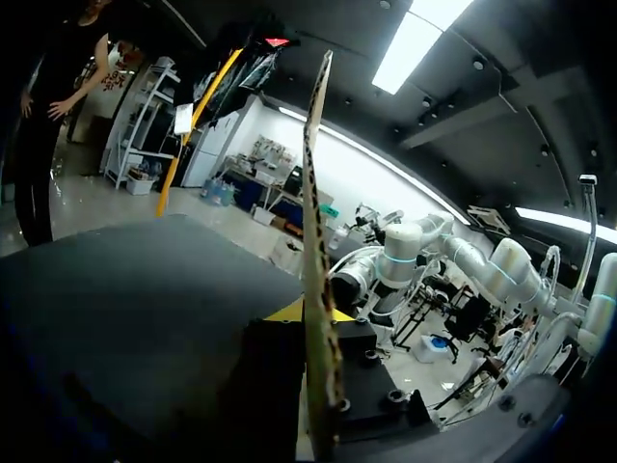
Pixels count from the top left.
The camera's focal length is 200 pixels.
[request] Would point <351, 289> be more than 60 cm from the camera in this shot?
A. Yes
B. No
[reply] B
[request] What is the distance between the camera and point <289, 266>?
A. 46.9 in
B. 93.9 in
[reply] B
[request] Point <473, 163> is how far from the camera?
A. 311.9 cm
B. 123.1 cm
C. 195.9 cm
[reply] A
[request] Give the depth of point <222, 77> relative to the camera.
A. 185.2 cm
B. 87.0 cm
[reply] B
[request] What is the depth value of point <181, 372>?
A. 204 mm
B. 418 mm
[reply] A
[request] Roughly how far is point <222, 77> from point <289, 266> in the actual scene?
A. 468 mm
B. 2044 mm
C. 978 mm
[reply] B
